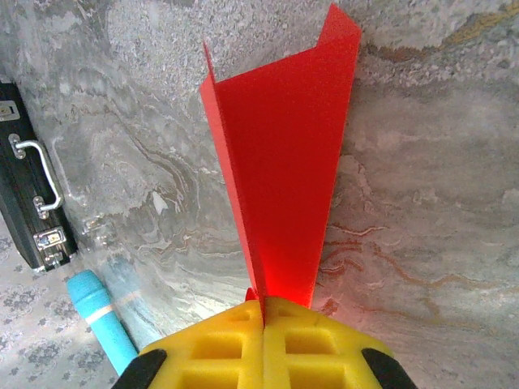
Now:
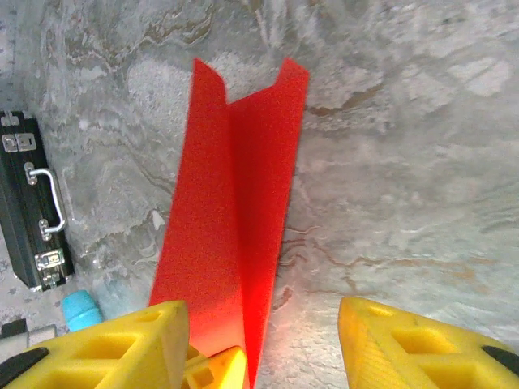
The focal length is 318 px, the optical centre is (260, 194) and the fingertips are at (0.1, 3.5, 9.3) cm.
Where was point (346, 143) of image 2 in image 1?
[444, 106]
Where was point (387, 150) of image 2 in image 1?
out of view
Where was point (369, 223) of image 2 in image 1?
[474, 229]
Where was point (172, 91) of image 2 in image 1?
[164, 38]
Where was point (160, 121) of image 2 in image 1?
[153, 80]
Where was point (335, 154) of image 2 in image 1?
[421, 123]
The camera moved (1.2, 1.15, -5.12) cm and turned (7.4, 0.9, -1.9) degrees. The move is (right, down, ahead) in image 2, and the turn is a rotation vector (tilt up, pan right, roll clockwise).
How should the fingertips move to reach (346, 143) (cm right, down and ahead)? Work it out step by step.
In image 1: (444, 106)
Lens distortion: small
Without the rotation = (444, 106) rotated by (-7.4, -0.9, 1.9) degrees = (435, 155)
Shift in x = 435 - 346 = 89 px
Pixels from centre = 435 - 260 = 175 px
Depth = (focal length * move right - pixels from centre * move ahead) / shift = (318 * 1.2 - 175 * (-5.12)) / 89 = (381.6 - (-896)) / 89 = 1277.6 / 89 = 14.4 cm
Right of the camera = (x - centre x) * depth / focal length = (346 - 260) * 14.4 / 318 = 3.9 cm
Down from the camera = (y - centre y) * depth / focal length = (143 - 194) * 14.4 / 318 = -2.3 cm
Offset = (right, down, depth) - fingertips = (3.9, -2.3, 14.4) - (0.1, 3.5, 9.3) = (3.8, -5.8, 5.1) cm
Is that point where the fingertips would close? no
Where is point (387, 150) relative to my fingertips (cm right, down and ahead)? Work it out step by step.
In image 1: out of view, so can't triangulate
Estimated depth: about 13.0 cm
Right of the camera = (x - centre x) * depth / focal length = (387 - 260) * 13.0 / 318 = 5.2 cm
Down from the camera = (y - centre y) * depth / focal length = (150 - 194) * 13.0 / 318 = -1.8 cm
Offset = (right, down, depth) - fingertips = (5.2, -1.8, 13.0) - (0.1, 3.5, 9.3) = (5.1, -5.3, 3.7) cm
Is that point where the fingertips would close? no
